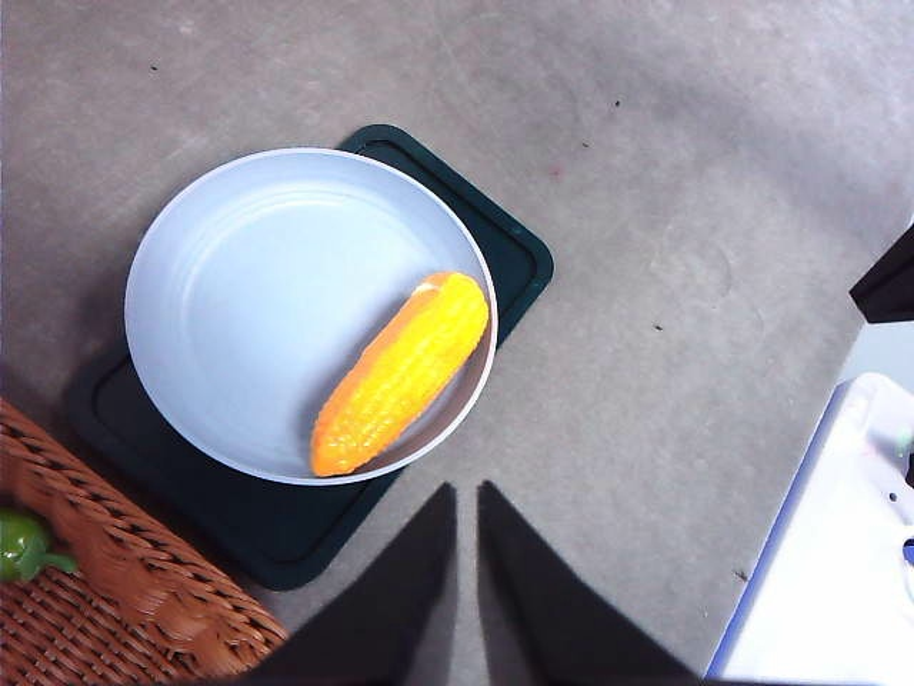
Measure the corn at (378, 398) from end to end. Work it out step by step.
Physical size ≈ 13.6 cm
Endpoints: (315, 473), (476, 283)
Size in pixels = sqrt((476 - 315)^2 + (473 - 283)^2) = 249 px
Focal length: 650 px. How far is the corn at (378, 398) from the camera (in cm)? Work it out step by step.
Depth = focal length * physical size / size in pixels = 650 * 13.6 / 249 = 35.5 cm
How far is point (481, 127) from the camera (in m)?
0.477
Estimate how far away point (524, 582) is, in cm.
8.4
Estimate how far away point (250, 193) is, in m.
0.396
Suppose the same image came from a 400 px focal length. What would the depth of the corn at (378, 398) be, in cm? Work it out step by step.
Depth = focal length * physical size / size in pixels = 400 * 13.6 / 249 = 21.8 cm
